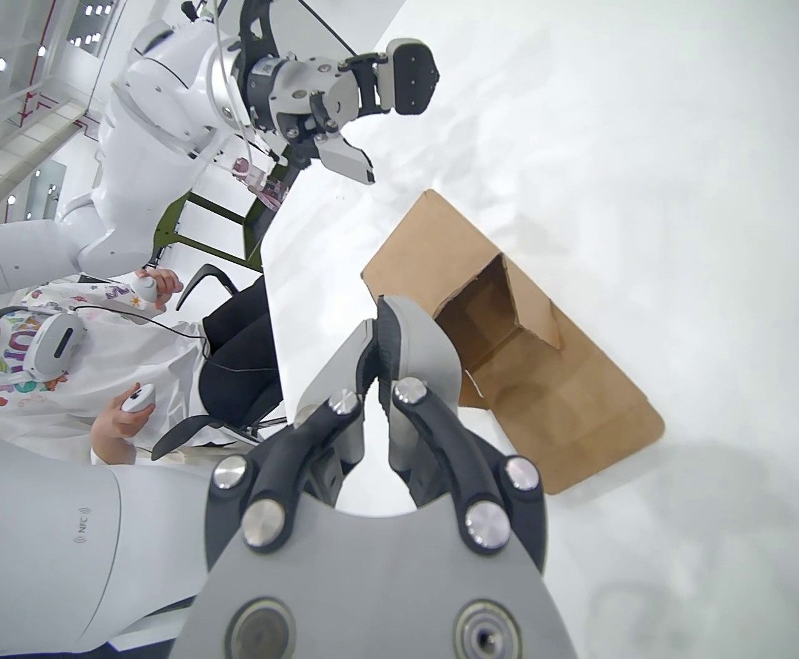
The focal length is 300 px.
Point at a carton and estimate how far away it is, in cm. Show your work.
Location: (567, 408)
Edges: (390, 236), (615, 462)
Apparent span = √((615 - 390)² + (462 - 236)²) = 319 px
Actual span ≈ 19.5 cm
Depth = focal length × actual span / apparent span = 300 × 19.5 / 319 = 18.3 cm
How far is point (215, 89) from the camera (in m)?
0.244
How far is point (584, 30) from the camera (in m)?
0.231
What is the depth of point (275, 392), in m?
0.737
